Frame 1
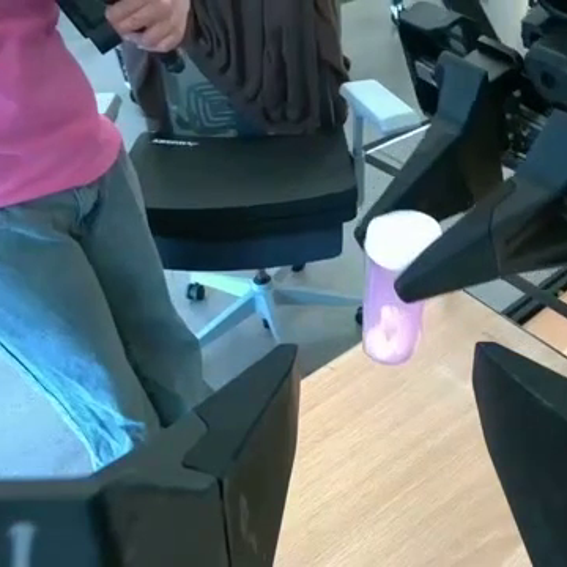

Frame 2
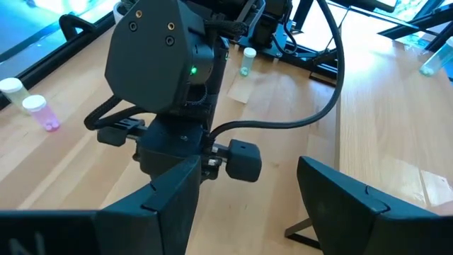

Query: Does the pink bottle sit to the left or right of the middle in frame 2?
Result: left
